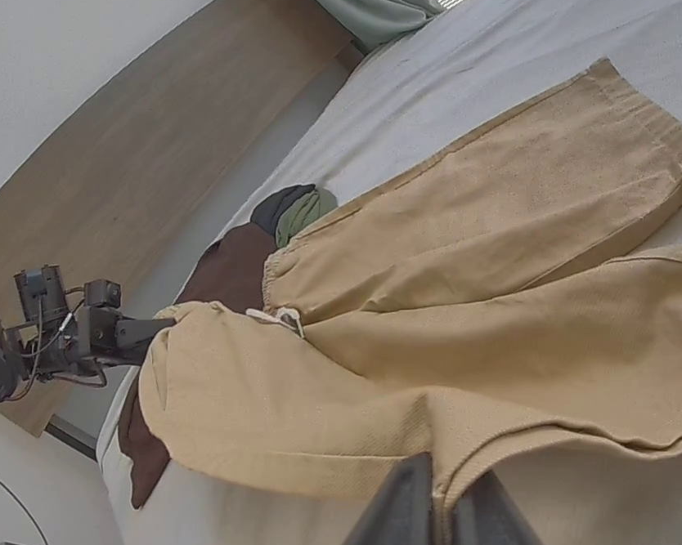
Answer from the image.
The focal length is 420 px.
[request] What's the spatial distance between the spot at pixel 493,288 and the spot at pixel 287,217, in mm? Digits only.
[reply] 426
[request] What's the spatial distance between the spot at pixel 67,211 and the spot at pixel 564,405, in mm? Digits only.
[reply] 1093
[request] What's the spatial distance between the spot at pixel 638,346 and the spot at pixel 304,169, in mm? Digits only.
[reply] 787
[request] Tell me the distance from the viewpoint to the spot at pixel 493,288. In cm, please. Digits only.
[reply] 26.9
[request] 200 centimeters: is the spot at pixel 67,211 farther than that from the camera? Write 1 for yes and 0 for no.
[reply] 0
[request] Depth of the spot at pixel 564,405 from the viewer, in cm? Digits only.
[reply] 19.1
